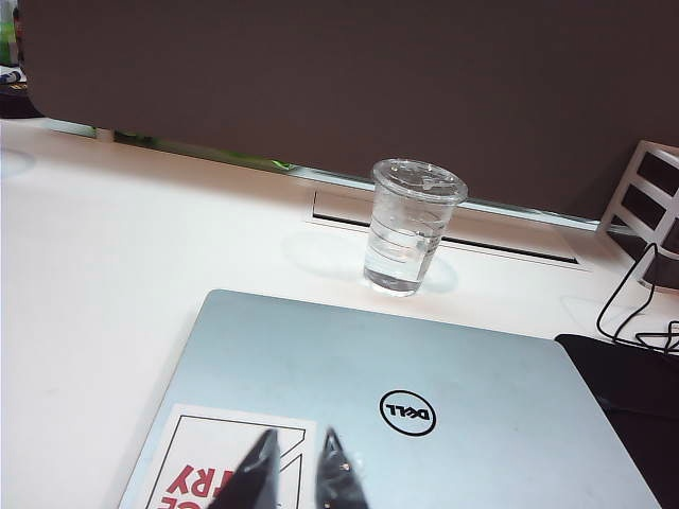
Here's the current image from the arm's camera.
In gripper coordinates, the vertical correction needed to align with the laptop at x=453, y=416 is 7 inches down.
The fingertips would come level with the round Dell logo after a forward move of 7 inches.
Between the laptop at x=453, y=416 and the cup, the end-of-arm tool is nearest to the laptop.
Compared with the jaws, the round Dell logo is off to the right.
